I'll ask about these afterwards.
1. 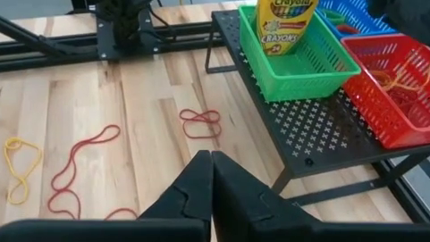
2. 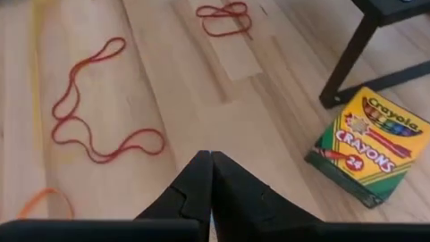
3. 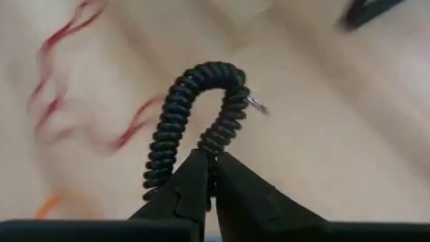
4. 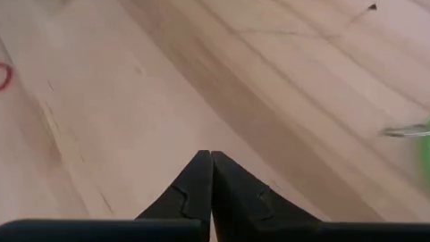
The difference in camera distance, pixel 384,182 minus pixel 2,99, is -2.9 inches.
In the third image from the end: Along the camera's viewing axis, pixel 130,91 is 13.6 inches out.
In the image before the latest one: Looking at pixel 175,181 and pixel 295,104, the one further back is pixel 295,104.
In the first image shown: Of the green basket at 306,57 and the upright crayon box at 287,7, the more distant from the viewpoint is the green basket.
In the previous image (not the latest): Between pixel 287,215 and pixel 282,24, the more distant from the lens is pixel 282,24.
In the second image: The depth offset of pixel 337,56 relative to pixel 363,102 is 2.5 inches.
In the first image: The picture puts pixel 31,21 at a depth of 25.0 inches.
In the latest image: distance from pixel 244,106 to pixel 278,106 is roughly 0.9 inches
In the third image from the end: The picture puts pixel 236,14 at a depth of 16.1 inches.
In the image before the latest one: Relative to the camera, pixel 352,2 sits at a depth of 10.4 inches.
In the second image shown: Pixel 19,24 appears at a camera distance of 16.1 inches.
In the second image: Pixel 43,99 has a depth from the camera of 13.4 inches.
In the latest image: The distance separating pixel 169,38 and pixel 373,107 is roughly 5.9 inches.
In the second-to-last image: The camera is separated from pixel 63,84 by 10.6 inches.
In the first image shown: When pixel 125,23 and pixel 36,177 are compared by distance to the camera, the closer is pixel 36,177.
